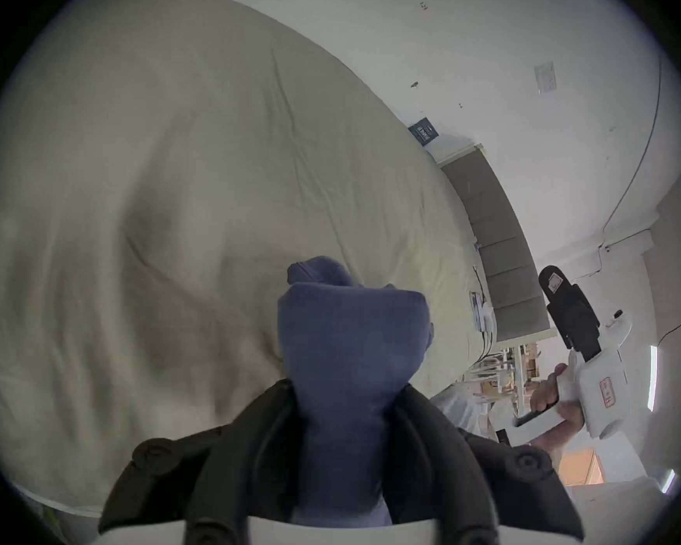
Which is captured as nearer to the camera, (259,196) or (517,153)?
(259,196)

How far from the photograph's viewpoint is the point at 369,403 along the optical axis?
76 mm

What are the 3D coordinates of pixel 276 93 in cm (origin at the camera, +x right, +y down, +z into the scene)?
(-9.0, -25.1, 23.5)

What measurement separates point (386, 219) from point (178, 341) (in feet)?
1.05

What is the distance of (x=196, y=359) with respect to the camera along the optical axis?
0.11 m

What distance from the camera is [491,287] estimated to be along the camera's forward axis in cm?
93.4

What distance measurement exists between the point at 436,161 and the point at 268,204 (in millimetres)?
1514

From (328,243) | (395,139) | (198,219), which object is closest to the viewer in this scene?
(198,219)

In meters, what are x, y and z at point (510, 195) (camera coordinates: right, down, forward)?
(1.607, -0.755, 1.606)

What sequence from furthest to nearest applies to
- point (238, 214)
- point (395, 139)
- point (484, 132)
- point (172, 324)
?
point (484, 132), point (395, 139), point (238, 214), point (172, 324)

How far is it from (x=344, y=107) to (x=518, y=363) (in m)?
1.39

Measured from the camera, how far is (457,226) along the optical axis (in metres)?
0.85

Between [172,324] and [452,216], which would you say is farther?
[452,216]

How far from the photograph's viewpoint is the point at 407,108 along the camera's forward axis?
3.086 ft

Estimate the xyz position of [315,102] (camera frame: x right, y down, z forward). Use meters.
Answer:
(-0.045, -0.292, 0.306)

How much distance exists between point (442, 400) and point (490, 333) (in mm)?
578

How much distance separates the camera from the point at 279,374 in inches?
5.67

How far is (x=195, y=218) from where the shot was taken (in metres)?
0.13

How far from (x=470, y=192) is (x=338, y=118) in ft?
3.54

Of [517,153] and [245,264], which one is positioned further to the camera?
[517,153]

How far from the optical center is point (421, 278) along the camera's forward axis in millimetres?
385

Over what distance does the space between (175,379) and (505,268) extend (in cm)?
122.0

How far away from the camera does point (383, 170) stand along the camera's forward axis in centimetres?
40.9
